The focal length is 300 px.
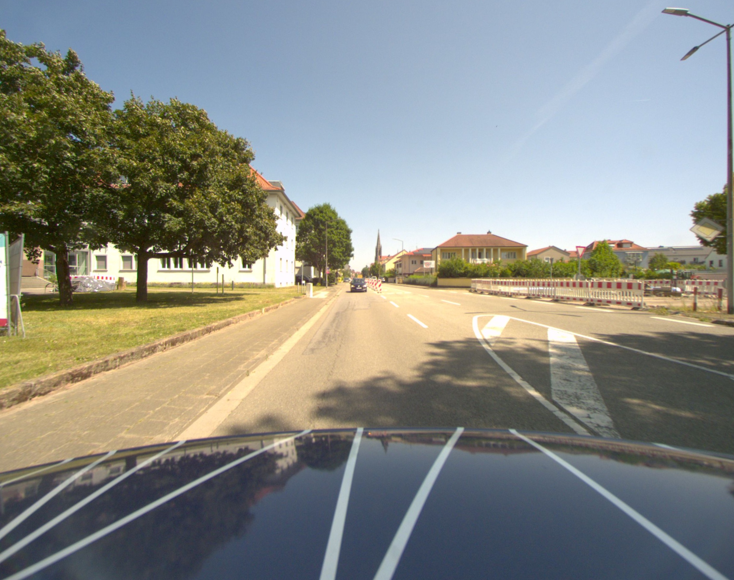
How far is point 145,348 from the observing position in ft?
17.9

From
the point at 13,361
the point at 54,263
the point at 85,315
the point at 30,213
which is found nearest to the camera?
the point at 13,361

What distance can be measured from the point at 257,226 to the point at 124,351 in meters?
9.82

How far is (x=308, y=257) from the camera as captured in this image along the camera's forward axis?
138ft

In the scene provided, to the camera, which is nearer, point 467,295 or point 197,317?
point 197,317

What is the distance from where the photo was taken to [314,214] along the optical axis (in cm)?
4220

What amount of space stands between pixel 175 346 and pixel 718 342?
11589mm

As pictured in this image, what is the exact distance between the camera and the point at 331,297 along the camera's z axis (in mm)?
23110

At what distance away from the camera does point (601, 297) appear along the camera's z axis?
58.3 ft

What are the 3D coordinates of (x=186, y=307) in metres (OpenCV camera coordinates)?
(-8.35, 0.77, 13.52)

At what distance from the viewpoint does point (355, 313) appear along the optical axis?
1333 cm

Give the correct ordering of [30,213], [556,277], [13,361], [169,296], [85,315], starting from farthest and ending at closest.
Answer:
[556,277] > [169,296] > [85,315] > [30,213] > [13,361]

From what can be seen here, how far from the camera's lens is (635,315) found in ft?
34.9

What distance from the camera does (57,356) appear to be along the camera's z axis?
489 cm

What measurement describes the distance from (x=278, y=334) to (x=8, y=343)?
512 cm

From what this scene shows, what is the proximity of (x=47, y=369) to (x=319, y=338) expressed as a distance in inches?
205

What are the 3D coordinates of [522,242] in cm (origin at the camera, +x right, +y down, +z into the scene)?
(2719, -844, 5242)

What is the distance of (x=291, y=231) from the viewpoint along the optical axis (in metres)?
38.4

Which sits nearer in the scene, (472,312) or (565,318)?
(565,318)

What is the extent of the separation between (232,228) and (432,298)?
13.2 meters

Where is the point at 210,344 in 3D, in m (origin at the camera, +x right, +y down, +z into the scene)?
(-3.66, 1.26, 6.87)

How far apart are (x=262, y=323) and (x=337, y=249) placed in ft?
109

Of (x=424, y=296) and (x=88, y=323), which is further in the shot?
(x=424, y=296)
